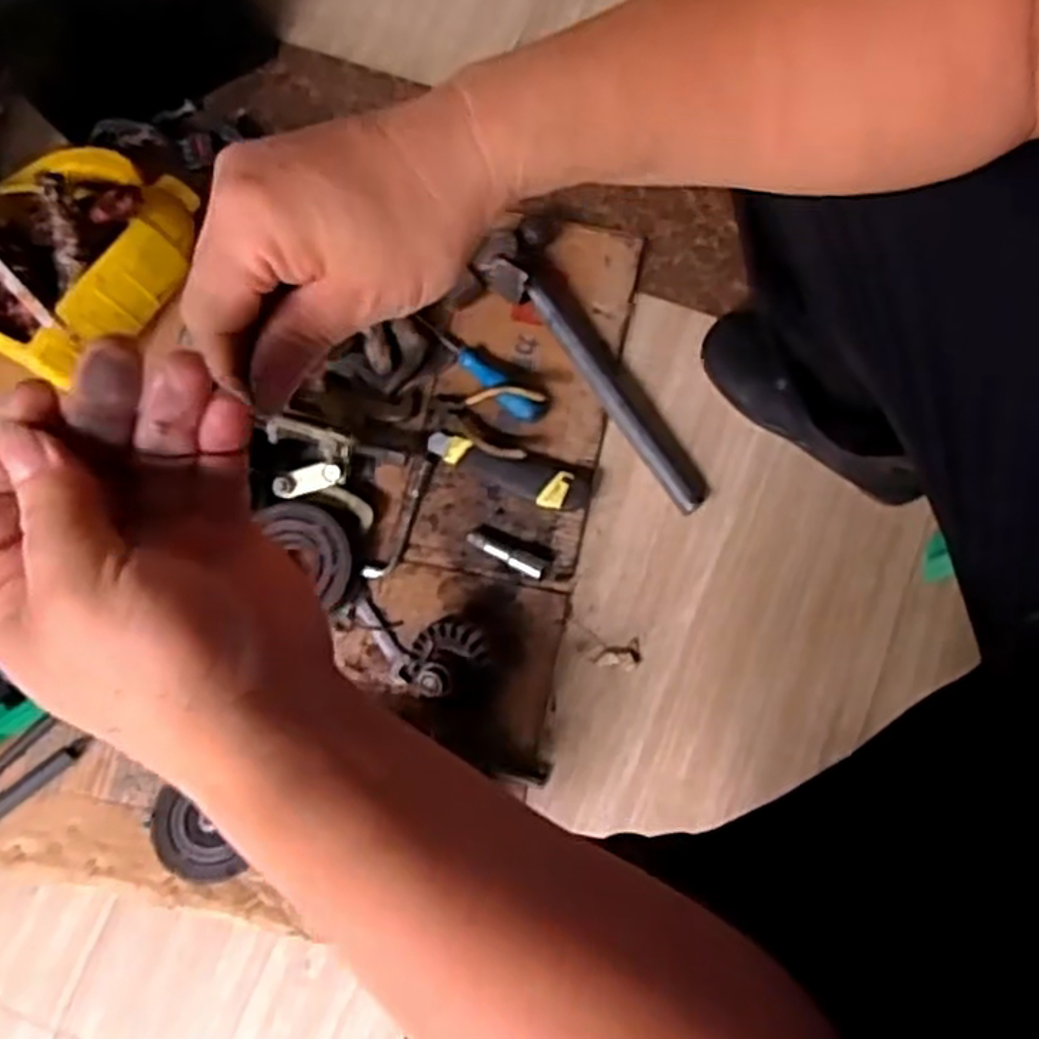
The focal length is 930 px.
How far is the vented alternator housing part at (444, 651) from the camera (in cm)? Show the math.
Edge pixels: (410, 651), (492, 651)
True span across the line of sight: about 7.2 cm
Apparent span = 492 - 410 = 82 px
Distance from the camera = focal length * true span / apparent span = 930 * 7.2 / 82 = 81.7 cm
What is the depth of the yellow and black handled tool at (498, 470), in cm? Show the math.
Edge pixels: (427, 449), (588, 496)
True span across the line of sight: about 15.5 cm
Apparent span = sqrt((588 - 427)^2 + (496 - 449)^2) = 168 px
Distance from the camera = focal length * true span / apparent span = 930 * 15.5 / 168 = 85.8 cm
